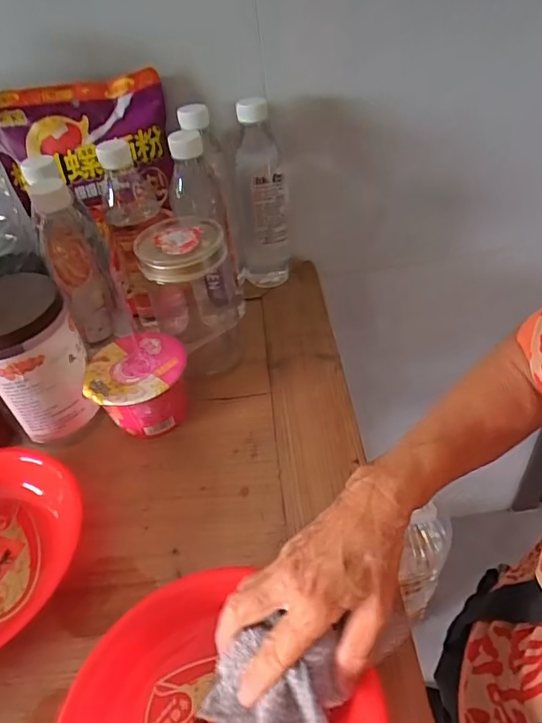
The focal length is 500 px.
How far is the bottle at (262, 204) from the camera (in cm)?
64.2
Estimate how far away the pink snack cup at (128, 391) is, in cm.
51.9
